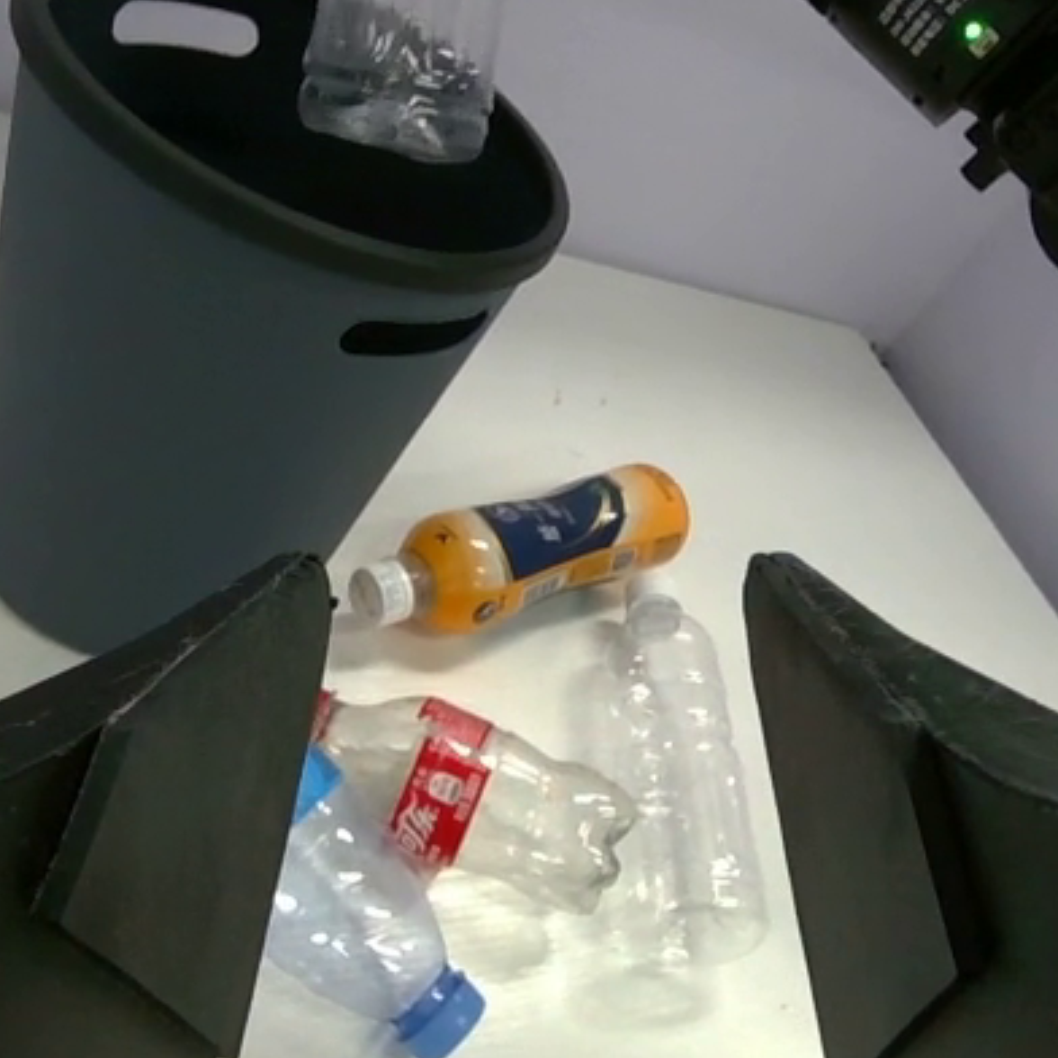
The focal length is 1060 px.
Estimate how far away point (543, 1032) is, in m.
0.43
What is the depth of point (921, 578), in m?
0.82
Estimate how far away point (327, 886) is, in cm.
38.2
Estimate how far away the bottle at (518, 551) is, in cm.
54.0
